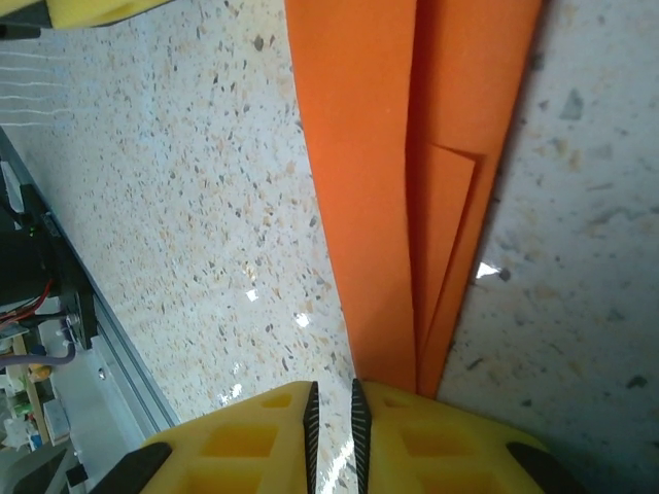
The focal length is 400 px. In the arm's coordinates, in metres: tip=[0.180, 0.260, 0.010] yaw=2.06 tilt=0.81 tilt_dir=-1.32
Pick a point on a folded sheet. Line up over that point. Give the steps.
Folded sheet: at (360, 154)
Spot straight below the gripper: (357, 387)
Offset right in the picture ≈ 0.005 m
Offset up in the picture ≈ 0.055 m
Picture right, in the arm's axes = (cos(yaw), sin(yaw)) = (cos(2.06), sin(2.06)) = (-0.470, 0.883)
Picture up, in the arm's axes = (-sin(yaw), cos(yaw)) = (-0.883, -0.470)
Move = offset right · picture right + offset up · picture up = 0.005 · (-0.470, 0.883) + 0.055 · (-0.883, -0.470) = (-0.051, -0.021) m
Target = tip + move = (0.180, 0.260) + (-0.051, -0.021) = (0.129, 0.239) m
Distance to move = √((-0.051)² + (-0.021)²) = 0.055 m
Already lined up (within 0.02 m)? 0.055 ≥ 0.02, so no
